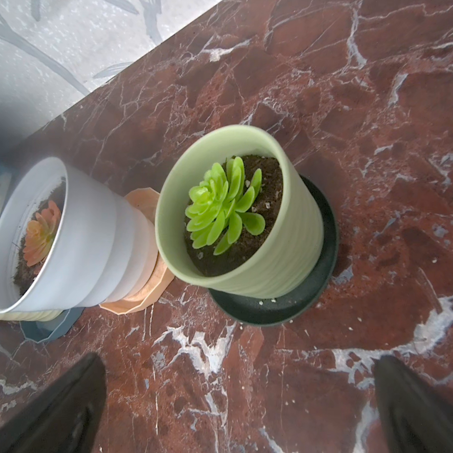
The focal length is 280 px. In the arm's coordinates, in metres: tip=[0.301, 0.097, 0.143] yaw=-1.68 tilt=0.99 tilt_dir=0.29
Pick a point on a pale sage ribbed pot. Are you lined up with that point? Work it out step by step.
Pale sage ribbed pot: at (283, 247)
Going straight down, the gripper lands at: (336, 351)
Error right in the picture ≈ -0.005 m
Error up in the picture ≈ 0.053 m
Picture right, in the arm's axes = (cos(yaw), sin(yaw)) = (cos(-1.68), sin(-1.68)) = (-0.109, -0.994)
Picture up, in the arm's axes = (-sin(yaw), cos(yaw)) = (0.994, -0.109)
Move = error right × picture right + error up × picture up = -0.005 × (-0.109, -0.994) + 0.053 × (0.994, -0.109) = (0.053, -0.001) m
Target = tip + move = (0.301, 0.097) + (0.053, -0.001) = (0.354, 0.096) m
Length of the move = √(0.053² + (-0.001)²) = 0.053 m
Lined up (within 0.02 m)? 0.053 ≥ 0.02, so no
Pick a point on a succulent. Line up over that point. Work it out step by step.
Succulent: at (223, 204)
Going straight down, the gripper lands at: (336, 351)
Error right in the picture ≈ -0.042 m
Error up in the picture ≈ 0.084 m
Picture right, in the arm's axes = (cos(yaw), sin(yaw)) = (cos(-1.68), sin(-1.68)) = (-0.109, -0.994)
Picture up, in the arm's axes = (-sin(yaw), cos(yaw)) = (0.994, -0.109)
Move = error right × picture right + error up × picture up = -0.042 × (-0.109, -0.994) + 0.084 × (0.994, -0.109) = (0.088, 0.033) m
Target = tip + move = (0.301, 0.097) + (0.088, 0.033) = (0.389, 0.130) m
Length of the move = √(0.088² + 0.033²) = 0.094 m
Lined up before moving (within 0.02 m)? 0.094 ≥ 0.02, so no
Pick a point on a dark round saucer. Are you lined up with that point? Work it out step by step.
Dark round saucer: at (279, 306)
Going straight down, the gripper lands at: (336, 351)
Error right in the picture ≈ -0.042 m
Error up in the picture ≈ 0.031 m
Picture right, in the arm's axes = (cos(yaw), sin(yaw)) = (cos(-1.68), sin(-1.68)) = (-0.109, -0.994)
Picture up, in the arm's axes = (-sin(yaw), cos(yaw)) = (0.994, -0.109)
Move = error right × picture right + error up × picture up = -0.042 × (-0.109, -0.994) + 0.031 × (0.994, -0.109) = (0.035, 0.038) m
Target = tip + move = (0.301, 0.097) + (0.035, 0.038) = (0.336, 0.135) m
Length of the move = √(0.035² + 0.038²) = 0.052 m
Lined up (within 0.02 m)? 0.052 ≥ 0.02, so no
